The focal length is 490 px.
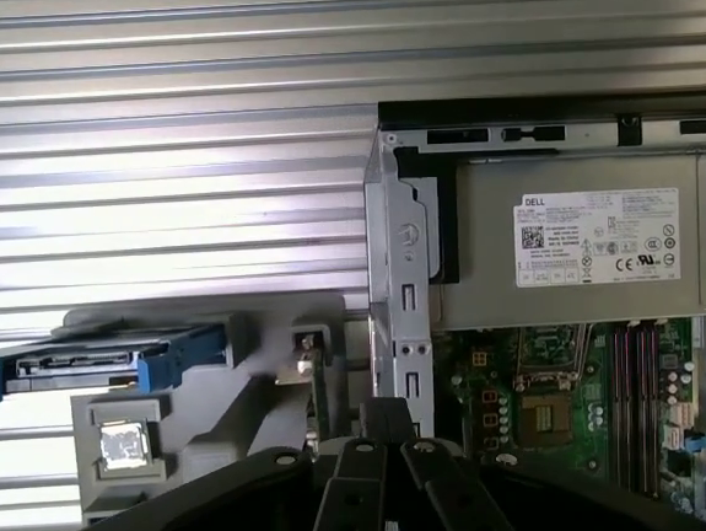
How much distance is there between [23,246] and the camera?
37.6 centimetres

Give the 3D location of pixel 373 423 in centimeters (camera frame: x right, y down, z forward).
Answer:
(0.6, 4.7, 14.2)

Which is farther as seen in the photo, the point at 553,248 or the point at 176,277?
the point at 176,277

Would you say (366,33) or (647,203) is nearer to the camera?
(647,203)

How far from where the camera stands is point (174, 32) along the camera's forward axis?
375 mm

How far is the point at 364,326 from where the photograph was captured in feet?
1.246

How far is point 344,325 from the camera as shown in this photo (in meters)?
0.380

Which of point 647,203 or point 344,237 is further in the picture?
point 344,237

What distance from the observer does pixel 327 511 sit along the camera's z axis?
0.282ft

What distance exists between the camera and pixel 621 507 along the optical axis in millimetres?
92

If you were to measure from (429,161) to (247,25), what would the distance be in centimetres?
24.4

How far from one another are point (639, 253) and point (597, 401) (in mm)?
189

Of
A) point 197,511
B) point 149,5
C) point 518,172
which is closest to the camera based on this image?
point 197,511

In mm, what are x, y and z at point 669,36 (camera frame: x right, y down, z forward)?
(247, -178, 381)

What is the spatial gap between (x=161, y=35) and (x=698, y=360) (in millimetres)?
490

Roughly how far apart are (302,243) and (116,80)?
19.1 centimetres

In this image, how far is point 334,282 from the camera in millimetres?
379

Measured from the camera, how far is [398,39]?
0.377m

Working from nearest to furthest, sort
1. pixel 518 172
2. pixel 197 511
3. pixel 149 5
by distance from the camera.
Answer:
pixel 197 511 → pixel 518 172 → pixel 149 5

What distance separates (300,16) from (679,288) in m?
0.317

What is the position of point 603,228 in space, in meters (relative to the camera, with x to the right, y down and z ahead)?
(0.116, -0.017, 0.224)

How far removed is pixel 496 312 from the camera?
22.4 centimetres

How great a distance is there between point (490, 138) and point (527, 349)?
0.206m
